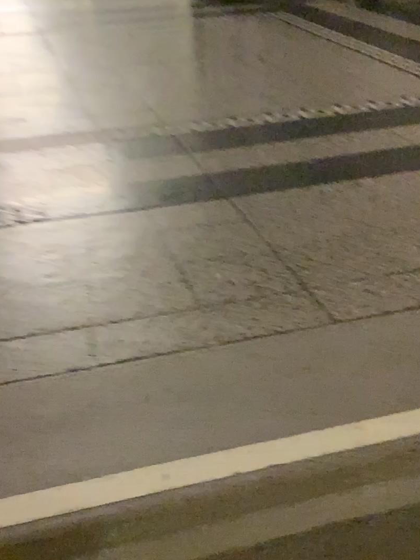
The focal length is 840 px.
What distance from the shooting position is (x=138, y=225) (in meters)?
1.88

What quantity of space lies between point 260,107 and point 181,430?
183cm

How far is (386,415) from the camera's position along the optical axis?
3.75 feet

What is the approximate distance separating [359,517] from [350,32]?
11.0 feet

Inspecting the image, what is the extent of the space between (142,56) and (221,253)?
88.2 inches

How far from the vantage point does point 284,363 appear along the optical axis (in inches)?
51.1

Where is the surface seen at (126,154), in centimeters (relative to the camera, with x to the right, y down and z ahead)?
(-23, -35, 238)

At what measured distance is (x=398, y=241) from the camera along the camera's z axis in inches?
67.3

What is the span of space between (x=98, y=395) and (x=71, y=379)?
2.8 inches

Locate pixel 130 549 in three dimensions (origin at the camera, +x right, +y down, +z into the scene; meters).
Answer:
(-0.11, 0.36, 1.11)

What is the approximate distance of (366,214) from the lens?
73.7 inches

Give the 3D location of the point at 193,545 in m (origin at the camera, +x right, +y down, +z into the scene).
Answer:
(-0.02, 0.36, 1.14)

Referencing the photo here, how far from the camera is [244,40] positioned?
400 cm

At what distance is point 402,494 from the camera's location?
3.92 feet

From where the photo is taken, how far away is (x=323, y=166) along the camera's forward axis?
220cm

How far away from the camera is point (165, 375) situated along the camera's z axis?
1.29 meters
